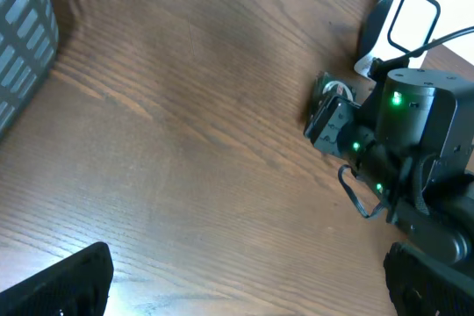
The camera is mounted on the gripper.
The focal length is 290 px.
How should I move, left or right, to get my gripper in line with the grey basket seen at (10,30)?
Left
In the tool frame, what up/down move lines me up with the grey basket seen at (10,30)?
66 mm up
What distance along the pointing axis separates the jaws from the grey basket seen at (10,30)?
About 149 mm
